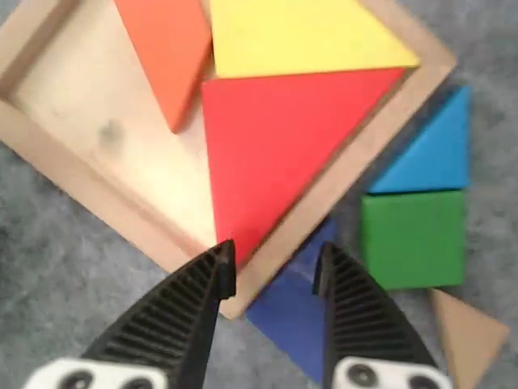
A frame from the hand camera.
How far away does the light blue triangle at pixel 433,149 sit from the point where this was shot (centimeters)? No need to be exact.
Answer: Maybe 13 cm.
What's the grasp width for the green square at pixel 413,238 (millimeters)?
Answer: 36 mm
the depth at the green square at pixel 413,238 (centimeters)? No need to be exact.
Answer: Depth: 13 cm.
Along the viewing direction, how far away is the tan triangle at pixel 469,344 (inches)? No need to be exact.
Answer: Roughly 6 in from the viewpoint.
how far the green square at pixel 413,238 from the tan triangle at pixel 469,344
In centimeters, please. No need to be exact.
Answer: They're about 5 cm apart.
